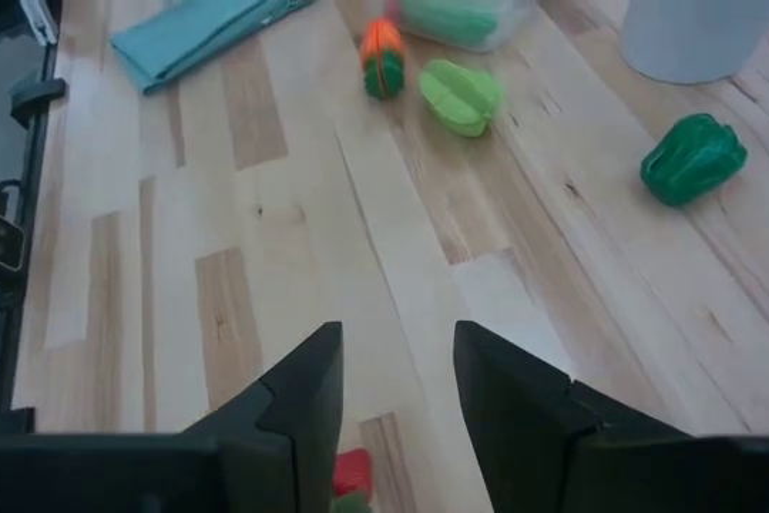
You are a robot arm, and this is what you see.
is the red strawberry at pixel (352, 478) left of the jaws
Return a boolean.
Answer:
True
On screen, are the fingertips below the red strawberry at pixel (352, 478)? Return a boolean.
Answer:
False.
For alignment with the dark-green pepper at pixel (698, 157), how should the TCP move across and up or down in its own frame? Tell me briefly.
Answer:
19.9cm right and 1.6cm up should do it.
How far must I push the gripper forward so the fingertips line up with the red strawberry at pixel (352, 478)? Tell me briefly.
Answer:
8.7cm forward.
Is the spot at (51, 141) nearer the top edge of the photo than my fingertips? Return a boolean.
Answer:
True.
